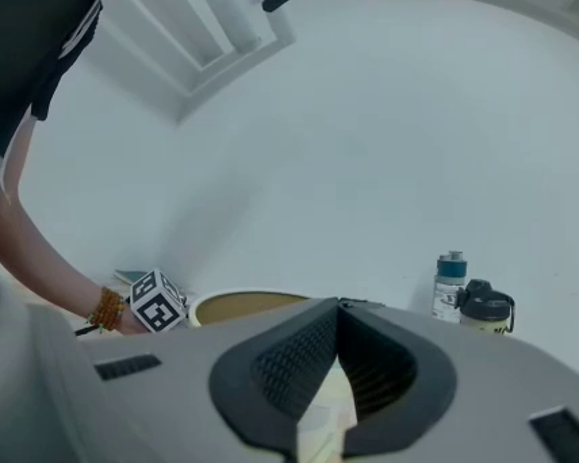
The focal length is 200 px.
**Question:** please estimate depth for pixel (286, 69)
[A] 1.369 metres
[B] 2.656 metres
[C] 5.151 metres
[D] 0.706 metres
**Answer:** D

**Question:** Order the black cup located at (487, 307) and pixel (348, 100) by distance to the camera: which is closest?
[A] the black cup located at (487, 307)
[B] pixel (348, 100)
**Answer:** A

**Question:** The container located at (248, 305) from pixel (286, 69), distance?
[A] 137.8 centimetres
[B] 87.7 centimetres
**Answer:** B

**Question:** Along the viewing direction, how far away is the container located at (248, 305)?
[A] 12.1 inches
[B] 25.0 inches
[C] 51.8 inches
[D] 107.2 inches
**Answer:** A

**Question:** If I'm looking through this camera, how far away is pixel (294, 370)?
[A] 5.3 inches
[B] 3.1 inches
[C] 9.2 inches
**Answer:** B

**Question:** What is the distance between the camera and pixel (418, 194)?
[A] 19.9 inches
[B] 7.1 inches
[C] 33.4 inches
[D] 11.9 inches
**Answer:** A

